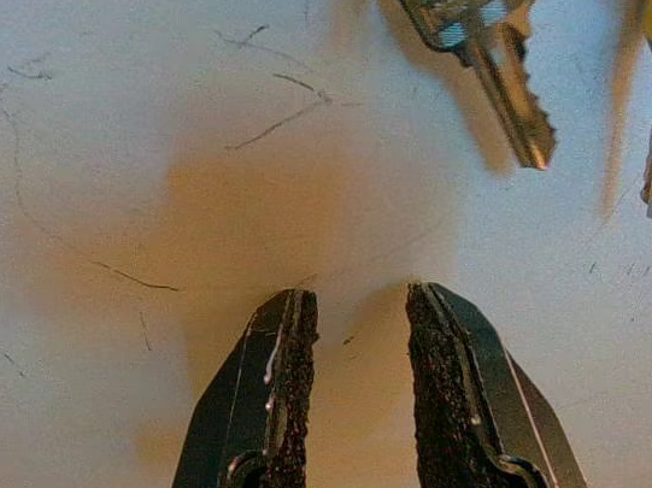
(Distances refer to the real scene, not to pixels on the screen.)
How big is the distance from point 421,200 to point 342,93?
28 mm

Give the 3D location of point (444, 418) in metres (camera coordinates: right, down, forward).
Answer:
(0.019, 0.028, 0.081)

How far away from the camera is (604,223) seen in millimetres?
112

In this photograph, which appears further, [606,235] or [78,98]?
[606,235]

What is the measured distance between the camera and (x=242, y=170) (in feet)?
0.296

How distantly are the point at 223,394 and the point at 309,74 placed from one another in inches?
2.14

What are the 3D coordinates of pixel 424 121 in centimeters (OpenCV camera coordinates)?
(1.8, -2.3, 9.1)

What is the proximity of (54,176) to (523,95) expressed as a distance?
81 millimetres

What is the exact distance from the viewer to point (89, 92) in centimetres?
7.8

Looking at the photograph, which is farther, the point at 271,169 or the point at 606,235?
the point at 606,235

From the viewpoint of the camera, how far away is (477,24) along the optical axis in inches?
2.93

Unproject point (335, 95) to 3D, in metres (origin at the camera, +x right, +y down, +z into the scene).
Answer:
(0.002, -0.026, 0.086)

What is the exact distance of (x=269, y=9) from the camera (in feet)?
0.252

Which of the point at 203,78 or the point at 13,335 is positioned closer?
the point at 203,78

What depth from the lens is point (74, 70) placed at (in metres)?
0.076

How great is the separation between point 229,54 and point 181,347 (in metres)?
0.065

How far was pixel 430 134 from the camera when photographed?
93 mm

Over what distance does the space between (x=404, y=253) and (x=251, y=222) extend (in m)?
0.034

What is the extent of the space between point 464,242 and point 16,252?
91mm

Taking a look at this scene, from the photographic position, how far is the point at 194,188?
9.0 cm

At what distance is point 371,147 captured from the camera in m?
0.092
